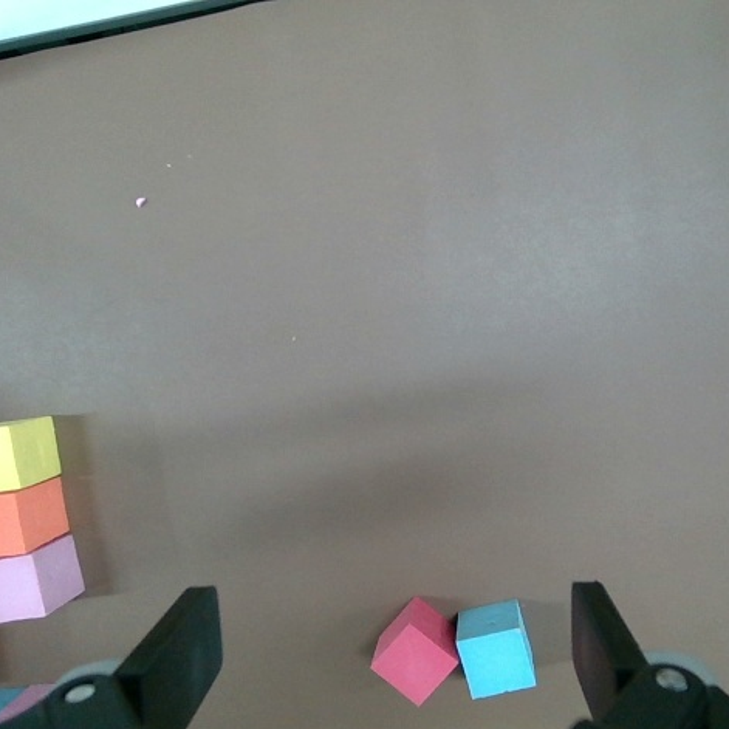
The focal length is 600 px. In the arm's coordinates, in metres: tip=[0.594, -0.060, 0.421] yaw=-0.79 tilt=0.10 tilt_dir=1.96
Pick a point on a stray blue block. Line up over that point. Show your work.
Stray blue block: at (492, 643)
Spot straight below the gripper: (462, 400)
Gap right in the picture ≈ 0.029 m
Gap up in the picture ≈ -0.219 m
Picture right, in the arm's axes = (cos(yaw), sin(yaw)) = (cos(-0.79), sin(-0.79)) = (0.704, -0.710)
Picture up, in the arm's axes = (-sin(yaw), cos(yaw)) = (0.710, 0.704)
Move = gap right * picture right + gap up * picture up = 0.029 * (0.704, -0.710) + (-0.219) * (0.710, 0.704) = (-0.135, -0.175) m
Goal = tip + move = (0.594, -0.060) + (-0.135, -0.175) = (0.459, -0.235) m
Length of the move = sqrt((-0.135)^2 + (-0.175)^2) = 0.221 m
Already lined up (within 0.02 m)? 0.221 >= 0.02, so no
